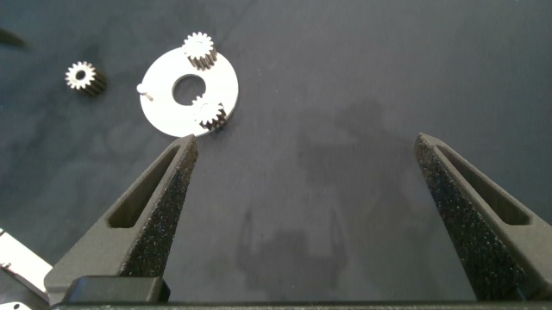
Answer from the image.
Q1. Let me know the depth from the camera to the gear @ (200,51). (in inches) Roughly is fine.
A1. approx. 15 in

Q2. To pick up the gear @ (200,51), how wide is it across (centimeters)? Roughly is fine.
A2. approx. 4 cm

